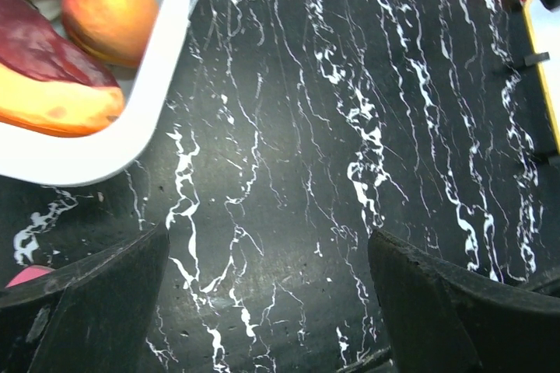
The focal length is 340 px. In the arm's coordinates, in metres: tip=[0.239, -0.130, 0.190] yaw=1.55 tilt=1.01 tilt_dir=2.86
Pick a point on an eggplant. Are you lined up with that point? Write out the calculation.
Eggplant: at (16, 36)
Going straight down, the gripper lands at: (198, 224)
Error right in the picture ≈ -0.127 m
Error up in the picture ≈ 0.118 m
Picture right, in the arm's axes = (cos(yaw), sin(yaw)) = (cos(1.55), sin(1.55)) = (0.021, 1.000)
Picture up, in the arm's axes = (-sin(yaw), cos(yaw)) = (-1.000, 0.021)
Move = error right * picture right + error up * picture up = -0.127 * (0.021, 1.000) + 0.118 * (-1.000, 0.021) = (-0.121, -0.125) m
Goal = tip + move = (0.239, -0.130) + (-0.121, -0.125) = (0.118, -0.255) m
Length of the move = sqrt((-0.121)^2 + (-0.125)^2) = 0.174 m
Lined up (within 0.02 m)? 0.174 >= 0.02, so no
